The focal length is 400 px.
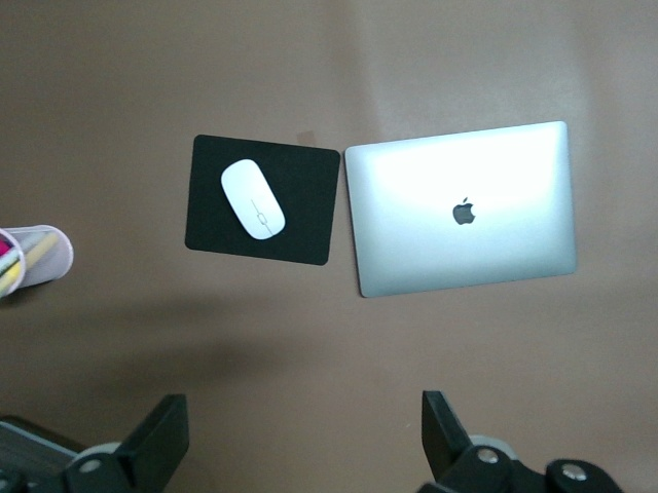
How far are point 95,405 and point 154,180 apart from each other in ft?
1.146

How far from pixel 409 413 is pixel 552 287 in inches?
10.75

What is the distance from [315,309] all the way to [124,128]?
14.51 inches

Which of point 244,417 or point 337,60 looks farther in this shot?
point 244,417

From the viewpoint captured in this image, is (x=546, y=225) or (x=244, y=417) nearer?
(x=546, y=225)

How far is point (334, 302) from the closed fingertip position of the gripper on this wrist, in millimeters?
405

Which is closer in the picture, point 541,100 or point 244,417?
point 541,100

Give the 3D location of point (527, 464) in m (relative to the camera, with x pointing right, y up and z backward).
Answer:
(0.289, -0.317, -0.584)

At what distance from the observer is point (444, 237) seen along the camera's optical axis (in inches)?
21.68

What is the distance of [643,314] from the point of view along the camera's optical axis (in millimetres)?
559

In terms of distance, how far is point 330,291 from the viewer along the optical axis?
56.7 centimetres

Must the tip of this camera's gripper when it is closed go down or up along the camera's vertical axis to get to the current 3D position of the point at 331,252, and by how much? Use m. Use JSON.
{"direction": "up", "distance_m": 0.061}

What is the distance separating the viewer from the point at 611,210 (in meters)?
0.547

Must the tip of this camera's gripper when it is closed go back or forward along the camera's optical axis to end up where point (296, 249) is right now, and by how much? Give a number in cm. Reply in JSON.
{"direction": "forward", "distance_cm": 39.8}

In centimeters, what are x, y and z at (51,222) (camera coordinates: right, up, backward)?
(-40.3, 4.1, -56.8)

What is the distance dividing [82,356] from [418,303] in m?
0.500

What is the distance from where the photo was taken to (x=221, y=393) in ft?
1.921

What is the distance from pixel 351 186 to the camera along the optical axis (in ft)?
1.792

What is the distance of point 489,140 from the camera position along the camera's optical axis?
1.768 feet

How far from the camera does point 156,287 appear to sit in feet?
1.880

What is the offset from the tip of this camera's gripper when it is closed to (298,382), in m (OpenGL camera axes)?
(-0.039, -0.130, -0.417)

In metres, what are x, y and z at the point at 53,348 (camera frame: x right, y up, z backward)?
(-0.413, -0.145, -0.585)

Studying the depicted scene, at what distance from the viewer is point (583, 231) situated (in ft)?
1.806

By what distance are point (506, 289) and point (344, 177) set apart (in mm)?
277

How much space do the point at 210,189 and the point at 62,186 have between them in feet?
0.703
